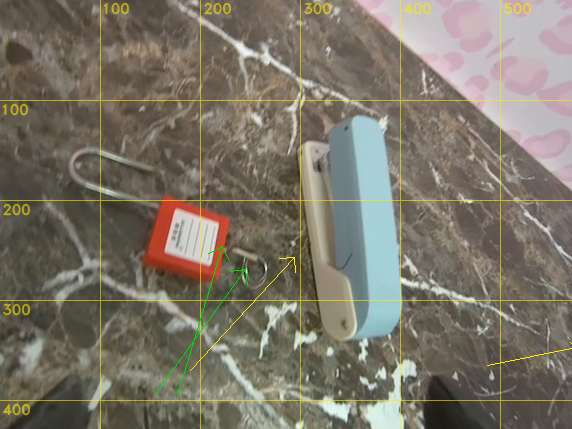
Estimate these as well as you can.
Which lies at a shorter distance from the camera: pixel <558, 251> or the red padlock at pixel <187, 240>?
The red padlock at pixel <187, 240>
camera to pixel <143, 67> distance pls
10.0 inches
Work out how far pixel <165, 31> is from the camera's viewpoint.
10.8 inches
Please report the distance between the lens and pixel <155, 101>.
9.8 inches
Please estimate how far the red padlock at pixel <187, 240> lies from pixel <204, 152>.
3.0 inches
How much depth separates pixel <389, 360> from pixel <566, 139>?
11.6 inches
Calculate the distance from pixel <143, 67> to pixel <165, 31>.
1.6 inches
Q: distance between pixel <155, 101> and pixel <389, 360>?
10.3 inches
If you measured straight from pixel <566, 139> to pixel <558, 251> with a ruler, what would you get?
7.2 inches
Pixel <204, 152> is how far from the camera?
10.2 inches
